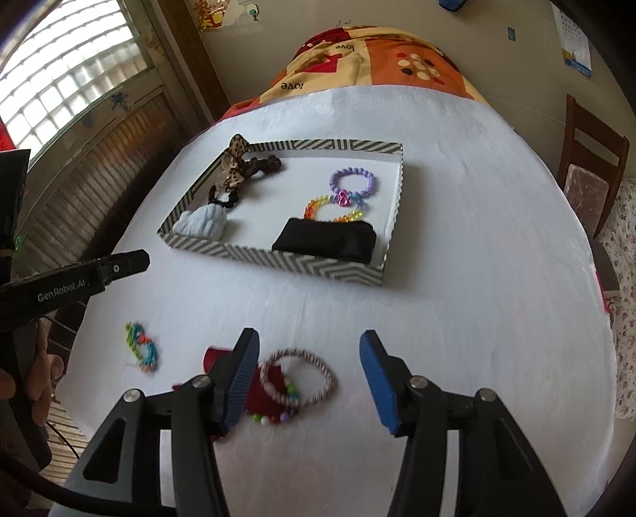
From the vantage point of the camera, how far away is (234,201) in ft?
1.177

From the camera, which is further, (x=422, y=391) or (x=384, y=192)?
(x=384, y=192)

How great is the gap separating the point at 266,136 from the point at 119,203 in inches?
17.11

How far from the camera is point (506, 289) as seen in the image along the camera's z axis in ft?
0.657

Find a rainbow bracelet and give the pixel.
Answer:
(334, 209)

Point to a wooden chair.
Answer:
(592, 167)

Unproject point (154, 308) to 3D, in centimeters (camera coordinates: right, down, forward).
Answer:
(-21.6, 5.1, 29.1)

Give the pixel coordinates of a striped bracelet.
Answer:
(300, 377)

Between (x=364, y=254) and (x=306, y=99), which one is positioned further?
(x=306, y=99)

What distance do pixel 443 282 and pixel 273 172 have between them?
31.3cm

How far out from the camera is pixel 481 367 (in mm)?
171

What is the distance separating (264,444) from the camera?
0.178m

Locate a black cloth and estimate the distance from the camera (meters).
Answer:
(329,240), 0.247 meters

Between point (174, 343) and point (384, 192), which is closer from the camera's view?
point (174, 343)

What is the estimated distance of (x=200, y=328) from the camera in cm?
25.9

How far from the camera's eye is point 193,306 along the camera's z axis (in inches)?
10.92

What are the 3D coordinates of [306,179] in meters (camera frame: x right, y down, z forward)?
(-0.001, -0.142, 0.356)

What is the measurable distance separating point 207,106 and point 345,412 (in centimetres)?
96.2

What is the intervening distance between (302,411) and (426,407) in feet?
0.517

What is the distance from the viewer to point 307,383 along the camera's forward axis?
0.668 ft

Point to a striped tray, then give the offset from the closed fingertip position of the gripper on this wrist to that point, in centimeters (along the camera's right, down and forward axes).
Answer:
[301, 267], offset (-0.7, -4.0, 12.5)

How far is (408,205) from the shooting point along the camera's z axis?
0.290 meters
